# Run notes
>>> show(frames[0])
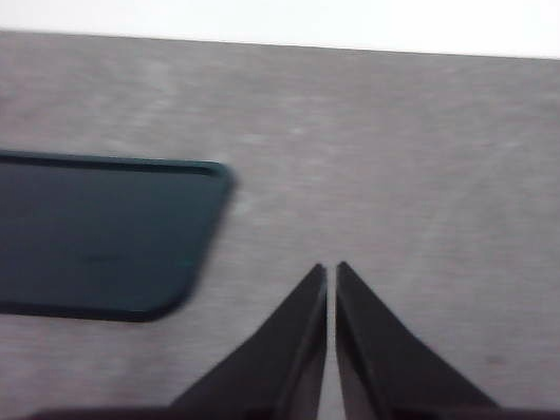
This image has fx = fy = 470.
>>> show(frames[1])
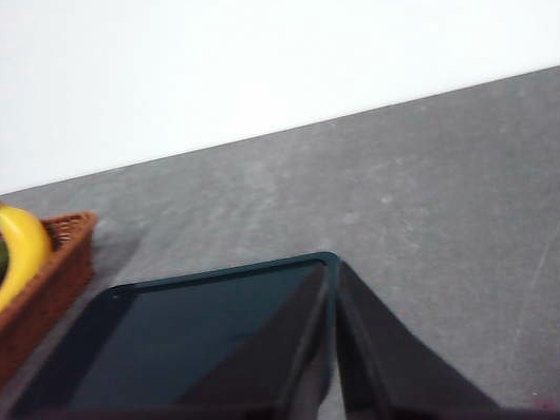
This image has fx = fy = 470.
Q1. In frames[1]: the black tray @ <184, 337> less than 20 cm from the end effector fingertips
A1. No

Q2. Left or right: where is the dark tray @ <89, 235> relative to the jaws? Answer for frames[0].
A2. Left

